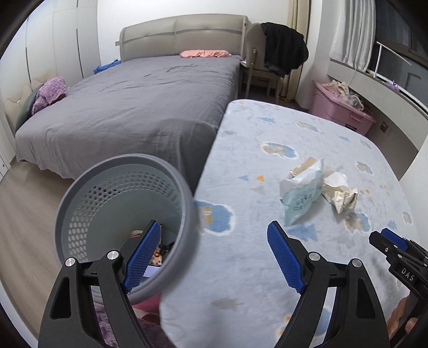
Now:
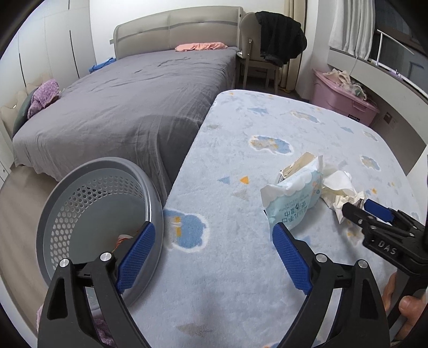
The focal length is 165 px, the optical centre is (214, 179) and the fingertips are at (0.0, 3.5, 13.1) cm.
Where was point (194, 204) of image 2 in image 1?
[221, 197]
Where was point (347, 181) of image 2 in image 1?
[343, 180]
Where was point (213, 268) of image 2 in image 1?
[241, 248]
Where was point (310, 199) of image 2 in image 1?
[315, 193]
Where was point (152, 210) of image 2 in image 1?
[186, 201]
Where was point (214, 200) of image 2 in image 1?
[237, 194]
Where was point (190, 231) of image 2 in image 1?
[220, 218]
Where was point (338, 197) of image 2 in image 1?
[336, 192]
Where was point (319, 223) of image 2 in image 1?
[322, 214]
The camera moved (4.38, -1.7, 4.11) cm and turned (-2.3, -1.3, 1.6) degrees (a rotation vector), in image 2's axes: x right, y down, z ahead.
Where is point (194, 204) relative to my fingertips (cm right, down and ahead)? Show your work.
Match in image 1: (221, 197)
Lens distortion: small
Corrected for the turn = (221, 197) rotated by (2.3, 1.3, -1.6) degrees = (225, 190)
Parallax in x = 225 − 194 = 31 px
Pixels from centre = 225 − 214 = 11 px
Depth = (focal length × move right − pixels from centre × move ahead) / parallax = (165 × 4.38 − 11 × 4.11) / 31 = (722.7 − 45.21) / 31 = 677.49 / 31 = 21.9 cm
Right of the camera = (x − centre x) × depth / focal length = (194 − 214) × 21.9 / 165 = -2.7 cm
Down from the camera = (y − centre y) × depth / focal length = (204 − 179) × 21.9 / 165 = 3.3 cm
Offset = (right, down, depth) − fingertips = (-2.7, 3.3, 21.9) − (0.0, 3.5, 13.1) = (-2.7, -0.2, 8.8) cm
Between the fingers? no
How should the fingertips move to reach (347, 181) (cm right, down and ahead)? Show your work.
Match in image 1: (343, 180)
Lens distortion: too large to triangulate
Estimated depth ≈ 18.1 cm
Right of the camera ≈ 19.3 cm
Down from the camera ≈ 0.3 cm
Offset = (right, down, depth) − fingertips = (19.3, 0.3, 18.1) − (0.0, 3.5, 13.1) = (19.3, -3.2, 5.0) cm
Between the fingers? no
